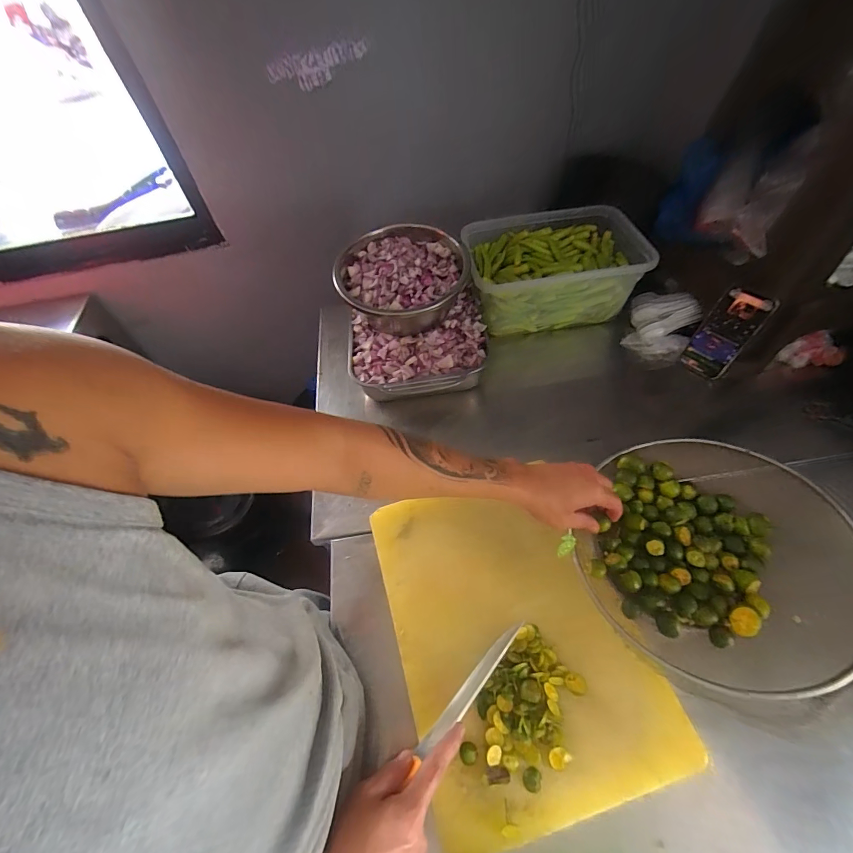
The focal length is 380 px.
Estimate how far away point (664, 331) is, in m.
0.77
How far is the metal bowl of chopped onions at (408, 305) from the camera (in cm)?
76.3
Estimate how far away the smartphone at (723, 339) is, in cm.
71.2
